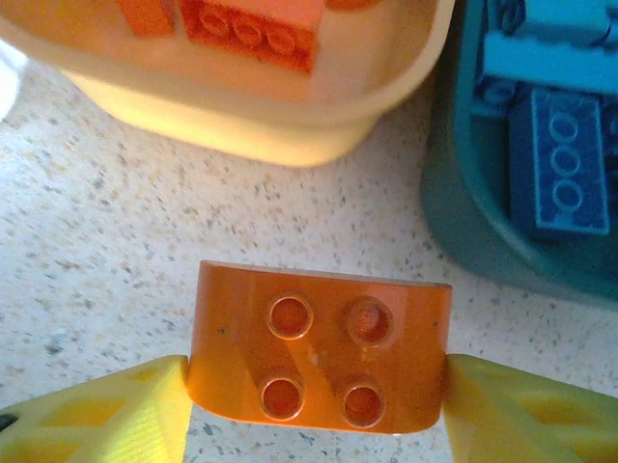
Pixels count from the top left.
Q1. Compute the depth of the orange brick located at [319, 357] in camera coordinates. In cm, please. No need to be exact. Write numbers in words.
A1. Eight centimetres

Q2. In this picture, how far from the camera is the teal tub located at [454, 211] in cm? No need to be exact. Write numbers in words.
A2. Thirteen centimetres

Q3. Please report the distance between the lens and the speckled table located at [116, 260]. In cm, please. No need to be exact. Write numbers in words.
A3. Sixteen centimetres

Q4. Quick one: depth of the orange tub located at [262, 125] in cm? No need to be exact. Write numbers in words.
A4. Twelve centimetres

